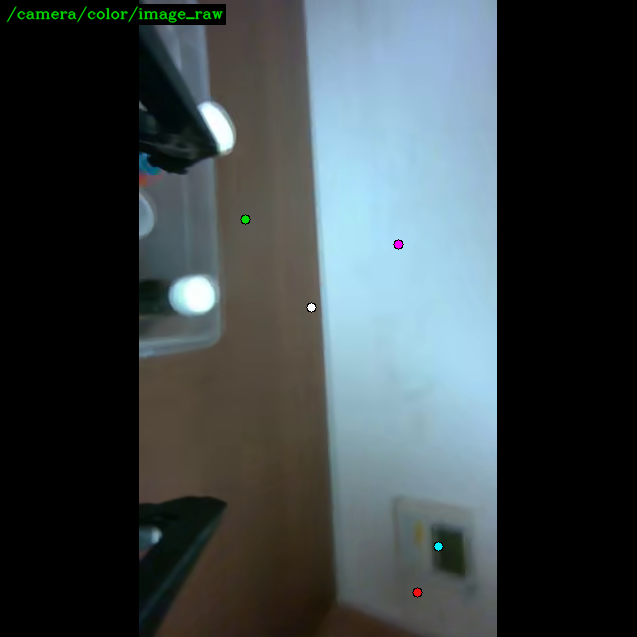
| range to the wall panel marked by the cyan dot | 56 cm |
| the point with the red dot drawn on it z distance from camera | 59 cm |
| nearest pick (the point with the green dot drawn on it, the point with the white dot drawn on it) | The point with the green dot drawn on it |
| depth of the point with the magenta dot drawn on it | 60 cm |
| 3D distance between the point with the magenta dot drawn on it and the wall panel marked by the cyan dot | 55 cm |
